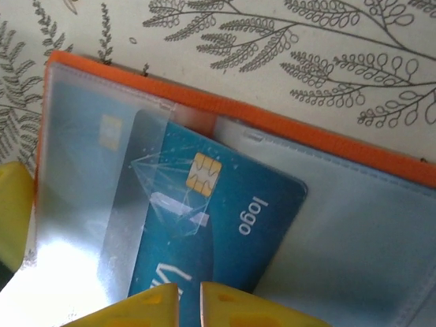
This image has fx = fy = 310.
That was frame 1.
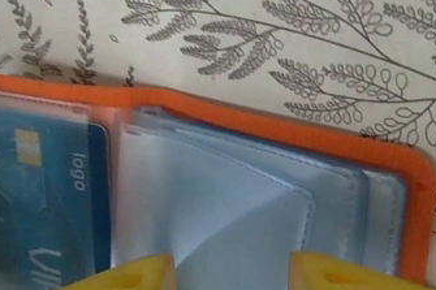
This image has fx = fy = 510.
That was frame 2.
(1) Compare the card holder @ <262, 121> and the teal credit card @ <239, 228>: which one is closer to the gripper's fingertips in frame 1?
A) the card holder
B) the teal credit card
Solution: B) the teal credit card
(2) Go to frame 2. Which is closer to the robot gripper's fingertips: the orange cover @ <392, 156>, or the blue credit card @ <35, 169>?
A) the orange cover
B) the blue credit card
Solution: A) the orange cover
